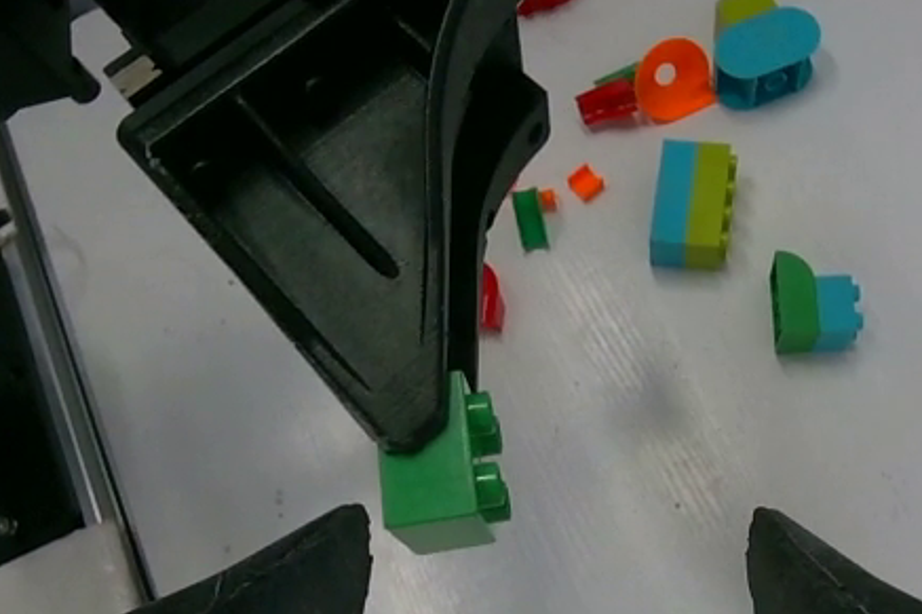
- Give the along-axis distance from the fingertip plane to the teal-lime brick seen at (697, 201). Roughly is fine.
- 0.30 m along the approach axis.
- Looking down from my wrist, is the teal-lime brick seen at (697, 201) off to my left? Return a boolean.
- False
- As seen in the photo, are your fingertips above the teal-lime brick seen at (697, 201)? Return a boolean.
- False.
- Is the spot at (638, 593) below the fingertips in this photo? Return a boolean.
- True.
